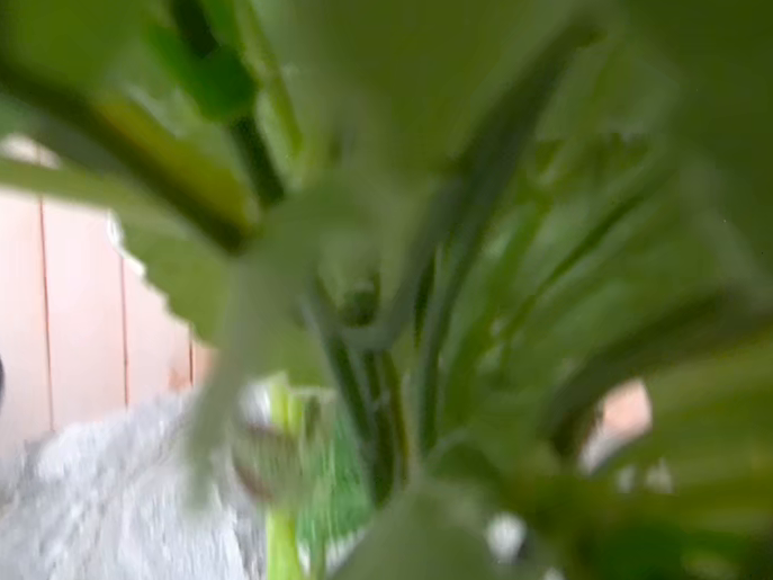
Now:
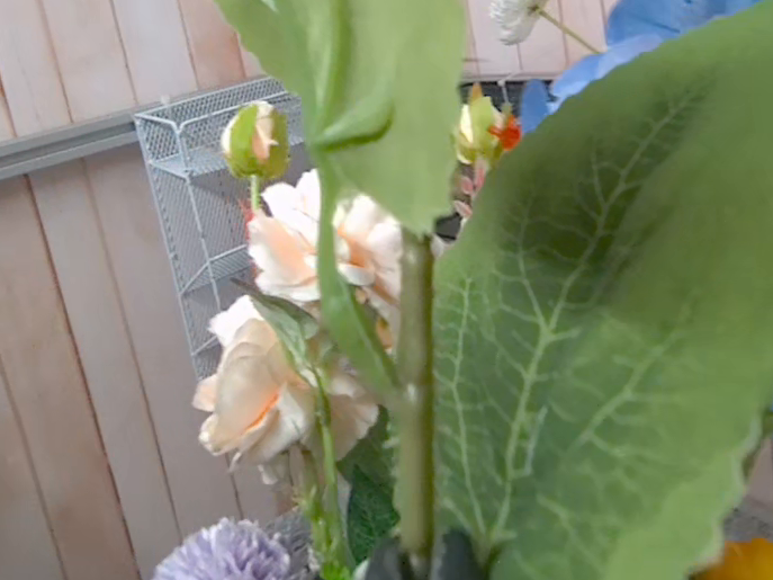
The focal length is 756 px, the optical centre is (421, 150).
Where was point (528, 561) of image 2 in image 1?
moved
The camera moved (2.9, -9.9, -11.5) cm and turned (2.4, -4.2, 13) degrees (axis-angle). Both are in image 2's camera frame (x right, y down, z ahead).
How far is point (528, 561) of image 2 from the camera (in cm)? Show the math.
Same point in image 1: it moved, so can't triangulate
Estimated depth ≈ 8.3 cm
